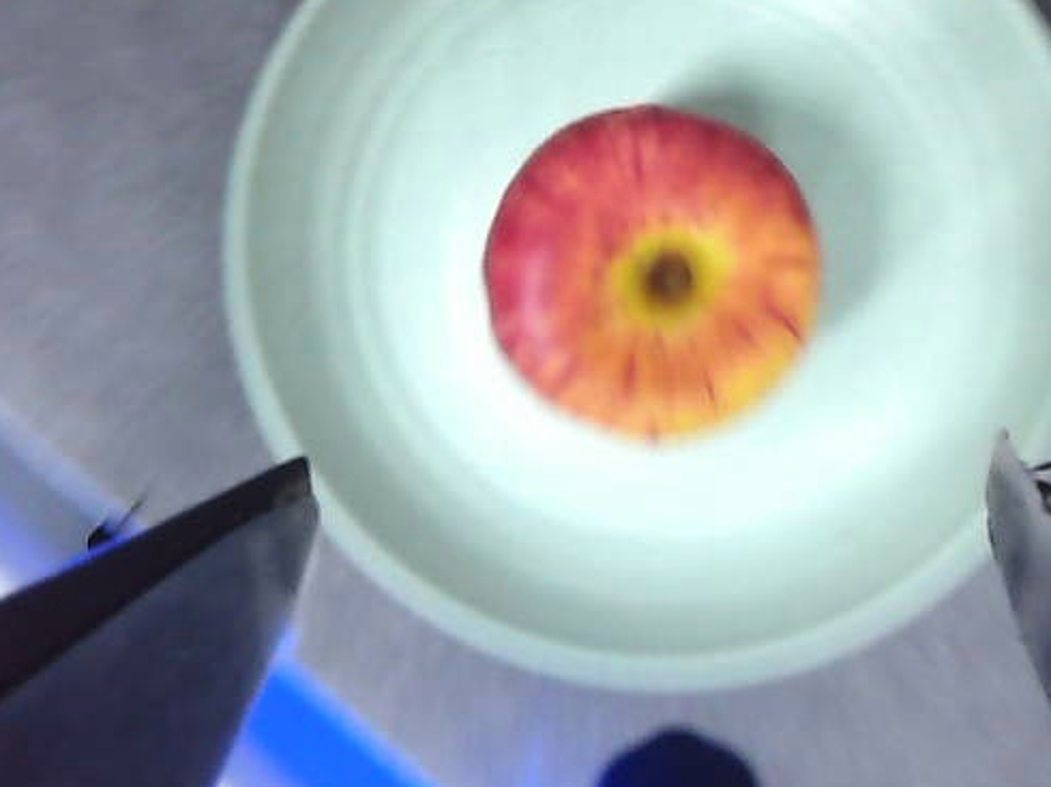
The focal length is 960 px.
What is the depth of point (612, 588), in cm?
24.8
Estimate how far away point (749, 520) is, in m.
0.248
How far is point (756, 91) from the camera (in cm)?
23.6
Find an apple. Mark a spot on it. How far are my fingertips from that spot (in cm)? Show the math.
Where the fingertips would meet: pixel (661, 485), depth ~ 13.4 cm
Apple: pixel (653, 260), depth ~ 18.0 cm
Forward = object depth - fingertip depth = 18.0 - 13.4 = 4.6 cm
Right of the fingertips ~ -0.2 cm
Down from the fingertips ~ -3.3 cm
Total distance = sqrt(forward**2 + right**2 + down**2) = sqrt(4.6**2 + (-0.2)**2 + (-3.3)**2) = 5.7 cm
